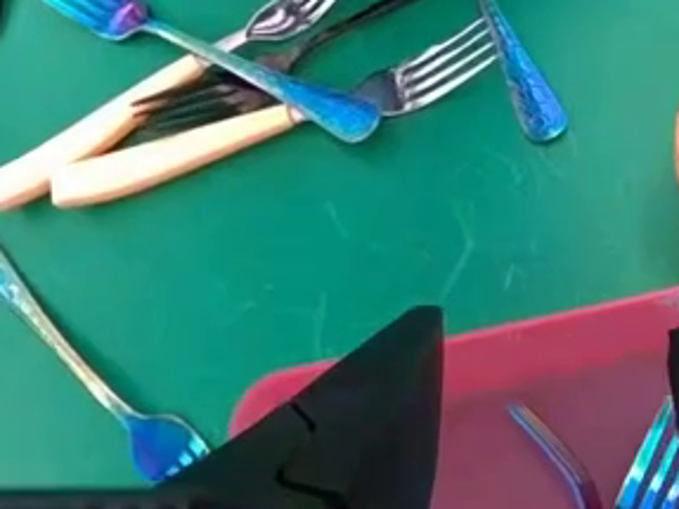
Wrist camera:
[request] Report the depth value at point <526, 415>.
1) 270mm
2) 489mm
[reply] 1)
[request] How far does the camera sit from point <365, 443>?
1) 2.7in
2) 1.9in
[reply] 1)
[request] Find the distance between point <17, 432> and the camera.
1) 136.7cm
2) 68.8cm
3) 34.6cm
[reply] 3)
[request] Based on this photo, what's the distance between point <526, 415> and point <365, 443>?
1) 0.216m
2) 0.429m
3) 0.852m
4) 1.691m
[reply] 1)
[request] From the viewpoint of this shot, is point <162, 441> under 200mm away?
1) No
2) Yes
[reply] 1)
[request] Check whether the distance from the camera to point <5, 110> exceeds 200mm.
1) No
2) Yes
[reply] 2)
